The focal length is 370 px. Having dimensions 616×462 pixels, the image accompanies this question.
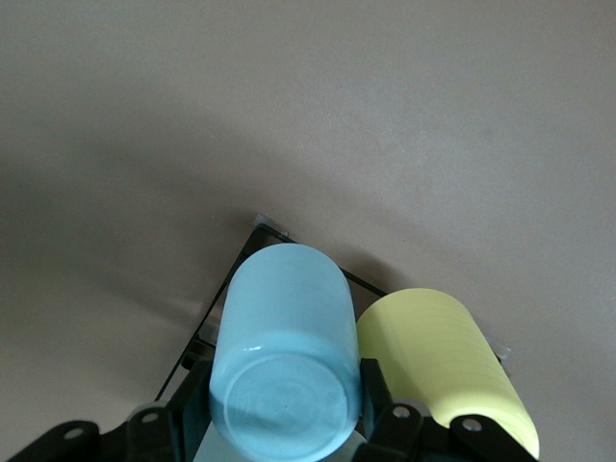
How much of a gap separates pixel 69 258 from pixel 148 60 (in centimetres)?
15.8

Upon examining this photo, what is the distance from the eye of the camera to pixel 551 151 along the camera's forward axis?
277 millimetres

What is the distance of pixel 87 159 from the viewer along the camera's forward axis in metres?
0.267

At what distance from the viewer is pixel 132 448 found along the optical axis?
95mm

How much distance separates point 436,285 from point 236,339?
0.675 feet

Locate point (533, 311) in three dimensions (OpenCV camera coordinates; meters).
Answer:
(0.184, 0.063, 0.306)

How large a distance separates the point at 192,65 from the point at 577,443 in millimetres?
452

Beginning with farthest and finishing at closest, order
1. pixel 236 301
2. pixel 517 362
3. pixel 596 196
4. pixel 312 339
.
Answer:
1. pixel 517 362
2. pixel 596 196
3. pixel 236 301
4. pixel 312 339

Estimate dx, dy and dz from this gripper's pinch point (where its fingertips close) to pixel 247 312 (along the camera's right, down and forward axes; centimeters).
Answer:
(-1.5, -3.1, -1.5)

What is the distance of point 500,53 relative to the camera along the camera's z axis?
10.27 inches

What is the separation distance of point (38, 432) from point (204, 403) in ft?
0.910

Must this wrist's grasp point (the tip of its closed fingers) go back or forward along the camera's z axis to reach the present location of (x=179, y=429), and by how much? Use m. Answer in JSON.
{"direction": "back", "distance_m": 0.048}

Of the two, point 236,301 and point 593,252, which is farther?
point 593,252

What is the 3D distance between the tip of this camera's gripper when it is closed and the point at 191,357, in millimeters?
160

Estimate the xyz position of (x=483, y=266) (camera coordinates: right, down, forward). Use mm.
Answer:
(137, 25, 295)

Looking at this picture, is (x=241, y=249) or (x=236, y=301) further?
(x=241, y=249)

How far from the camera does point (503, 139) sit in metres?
0.274

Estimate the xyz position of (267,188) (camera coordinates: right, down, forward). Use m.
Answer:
(-0.032, -0.035, 0.276)

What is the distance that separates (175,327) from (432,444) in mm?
241

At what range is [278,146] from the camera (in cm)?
27.0

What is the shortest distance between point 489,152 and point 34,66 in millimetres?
327

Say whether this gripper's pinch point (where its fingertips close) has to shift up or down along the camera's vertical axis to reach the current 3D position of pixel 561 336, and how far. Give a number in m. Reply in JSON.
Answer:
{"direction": "down", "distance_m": 0.023}

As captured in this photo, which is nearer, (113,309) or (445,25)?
(445,25)

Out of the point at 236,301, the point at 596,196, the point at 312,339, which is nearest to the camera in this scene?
the point at 312,339

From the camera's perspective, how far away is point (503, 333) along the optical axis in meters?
0.309

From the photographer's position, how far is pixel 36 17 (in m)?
0.246

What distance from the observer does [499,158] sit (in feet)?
0.909
